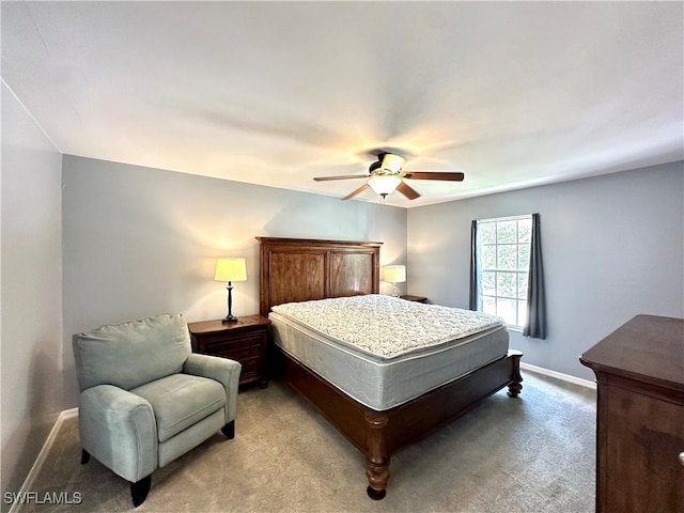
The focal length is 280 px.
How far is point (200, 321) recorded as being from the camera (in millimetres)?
3320

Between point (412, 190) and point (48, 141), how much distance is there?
10.4 feet

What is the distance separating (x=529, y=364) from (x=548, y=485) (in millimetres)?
2335

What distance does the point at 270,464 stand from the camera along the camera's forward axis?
2.03m

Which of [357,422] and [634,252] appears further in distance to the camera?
[634,252]

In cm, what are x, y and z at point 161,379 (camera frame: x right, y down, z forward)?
(-142, 97, 222)

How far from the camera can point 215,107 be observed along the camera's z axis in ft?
5.90

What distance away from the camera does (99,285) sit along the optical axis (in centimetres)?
275

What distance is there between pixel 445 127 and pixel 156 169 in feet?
9.64

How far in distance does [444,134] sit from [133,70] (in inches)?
78.6

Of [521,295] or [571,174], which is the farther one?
[521,295]

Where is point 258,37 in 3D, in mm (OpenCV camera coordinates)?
(-364, -947, 1223)

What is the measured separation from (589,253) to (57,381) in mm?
5601

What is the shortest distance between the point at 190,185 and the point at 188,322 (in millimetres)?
1577

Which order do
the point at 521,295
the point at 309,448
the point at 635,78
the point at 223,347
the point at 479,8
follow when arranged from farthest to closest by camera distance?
the point at 521,295, the point at 223,347, the point at 309,448, the point at 635,78, the point at 479,8

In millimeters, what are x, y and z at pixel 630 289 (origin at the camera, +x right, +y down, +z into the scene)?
(3122, 353, 3057)

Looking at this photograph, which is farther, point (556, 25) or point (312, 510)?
point (312, 510)

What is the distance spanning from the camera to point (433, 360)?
2137 millimetres

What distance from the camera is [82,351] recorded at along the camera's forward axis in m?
1.95

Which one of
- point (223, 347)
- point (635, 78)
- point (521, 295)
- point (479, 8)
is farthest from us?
point (521, 295)

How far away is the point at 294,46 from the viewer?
1.27 m

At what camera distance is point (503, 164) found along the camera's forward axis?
2893 millimetres

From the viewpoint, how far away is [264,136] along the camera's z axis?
88.2 inches
